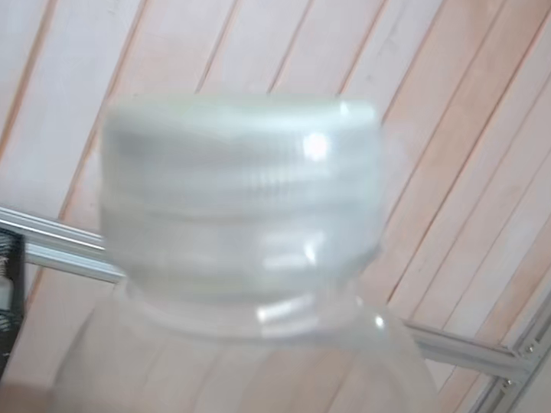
Prompt: Roughly how far is pixel [320, 41] from pixel [52, 313] in the actual scene? Tell me briefly.
Response: I get 360mm.

Prompt: how far away is pixel [63, 23] from the camera in this shot
Tell me briefly.
Response: That's 401mm.

Prompt: Find the depth of pixel [130, 96]. Tell me briefly.
Response: 446mm.

Prompt: Less than 700mm between the lens and pixel [15, 107]?
Response: yes

Prompt: Relative to the camera, is pixel [52, 313] farther off than pixel [15, 250]?
Response: yes

Prompt: what depth is pixel [8, 164] at
Tell me briefly.
Response: Estimated at 425mm.

Prompt: How far does pixel [320, 41] lie from the point of view of this shot? Tell me briefly.
Response: Roughly 505mm from the viewpoint.

